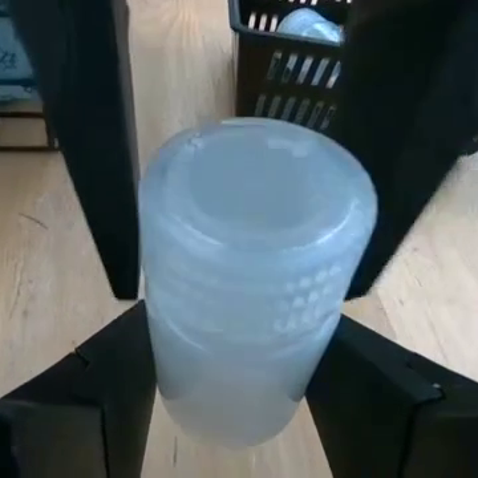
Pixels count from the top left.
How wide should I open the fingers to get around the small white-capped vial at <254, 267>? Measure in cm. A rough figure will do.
About 3 cm.

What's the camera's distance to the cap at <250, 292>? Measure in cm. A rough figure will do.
I'd estimate 6 cm.

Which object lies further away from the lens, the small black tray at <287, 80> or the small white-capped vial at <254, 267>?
My answer is the small black tray.

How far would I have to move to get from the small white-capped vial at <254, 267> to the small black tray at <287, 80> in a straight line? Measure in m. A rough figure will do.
Straight line: 0.16 m.

